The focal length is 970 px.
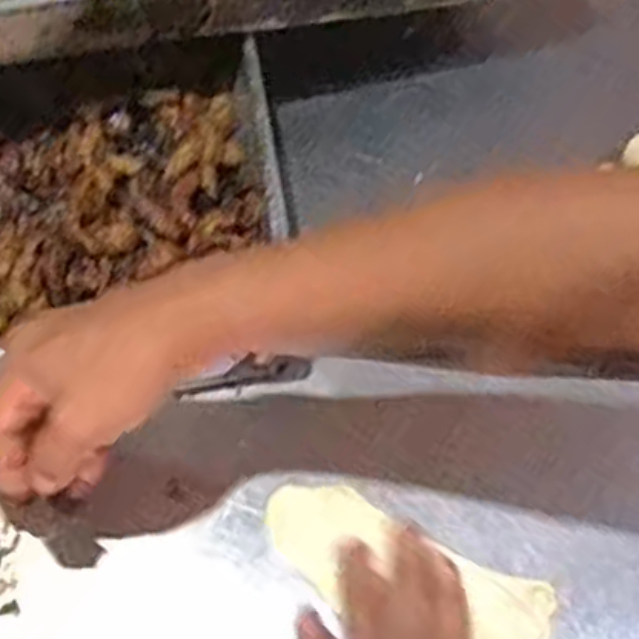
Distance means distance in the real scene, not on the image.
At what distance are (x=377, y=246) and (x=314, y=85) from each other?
30.6cm

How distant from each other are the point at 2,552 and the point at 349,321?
0.239m

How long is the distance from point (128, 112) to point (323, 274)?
1.009 feet

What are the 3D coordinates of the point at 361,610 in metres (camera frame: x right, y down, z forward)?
(0.018, 0.131, 0.446)

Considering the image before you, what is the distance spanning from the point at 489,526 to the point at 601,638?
0.073m

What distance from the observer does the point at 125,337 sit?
394 mm

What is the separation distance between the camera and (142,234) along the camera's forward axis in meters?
0.594

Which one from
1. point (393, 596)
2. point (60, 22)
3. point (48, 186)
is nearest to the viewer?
point (393, 596)

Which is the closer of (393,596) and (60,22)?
(393,596)

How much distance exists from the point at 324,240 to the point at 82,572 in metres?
0.238

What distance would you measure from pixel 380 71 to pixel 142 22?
17.6cm

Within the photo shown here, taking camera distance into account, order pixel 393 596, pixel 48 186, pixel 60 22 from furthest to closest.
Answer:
1. pixel 48 186
2. pixel 60 22
3. pixel 393 596

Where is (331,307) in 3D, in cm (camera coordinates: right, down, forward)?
(0.4, -0.5, 38.1)

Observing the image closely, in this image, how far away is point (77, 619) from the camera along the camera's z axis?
490 mm

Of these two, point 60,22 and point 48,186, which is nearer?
point 60,22

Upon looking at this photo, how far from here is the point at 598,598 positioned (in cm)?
49.9

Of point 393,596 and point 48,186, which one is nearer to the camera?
point 393,596

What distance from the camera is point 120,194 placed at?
599 mm

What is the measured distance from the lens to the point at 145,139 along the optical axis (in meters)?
0.640

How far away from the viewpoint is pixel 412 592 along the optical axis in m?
0.449

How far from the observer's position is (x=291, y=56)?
2.091ft

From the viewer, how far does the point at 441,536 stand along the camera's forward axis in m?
0.506

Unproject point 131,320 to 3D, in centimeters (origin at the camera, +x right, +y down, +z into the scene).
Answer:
(-7.8, 0.0, 39.4)
